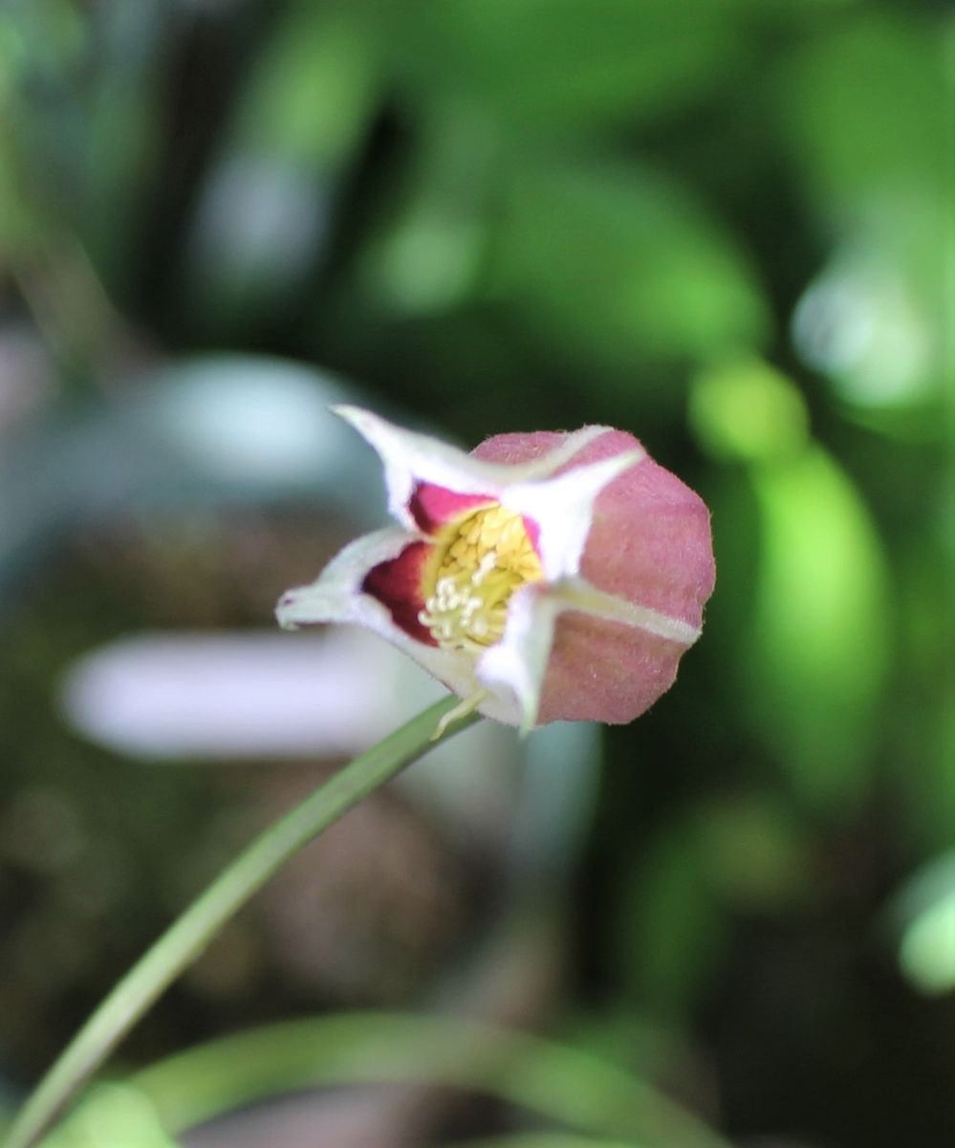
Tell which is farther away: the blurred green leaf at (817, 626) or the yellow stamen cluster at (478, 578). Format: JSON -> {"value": "blurred green leaf"}
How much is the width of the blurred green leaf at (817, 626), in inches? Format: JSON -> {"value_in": 0.8}
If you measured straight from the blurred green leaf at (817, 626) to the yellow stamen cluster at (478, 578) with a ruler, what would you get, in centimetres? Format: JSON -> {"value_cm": 17.9}
